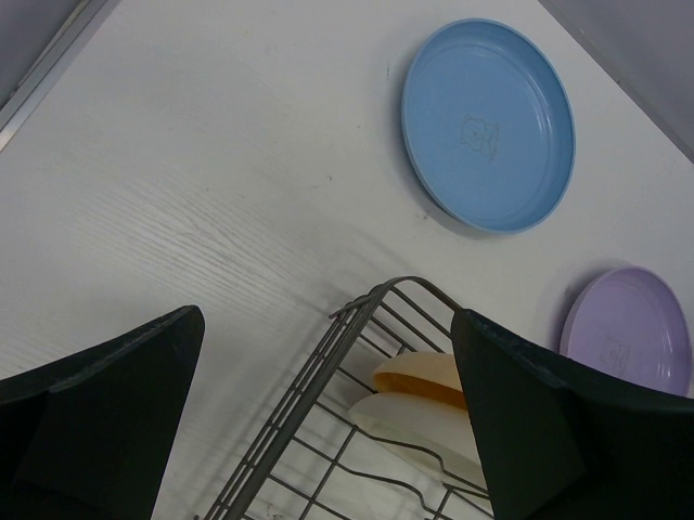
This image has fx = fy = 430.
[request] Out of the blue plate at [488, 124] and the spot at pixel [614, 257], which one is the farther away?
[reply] the spot at pixel [614, 257]
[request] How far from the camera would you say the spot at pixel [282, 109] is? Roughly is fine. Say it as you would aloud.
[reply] thirty-four centimetres
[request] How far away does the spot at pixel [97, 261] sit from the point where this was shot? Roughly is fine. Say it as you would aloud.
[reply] twenty-eight centimetres
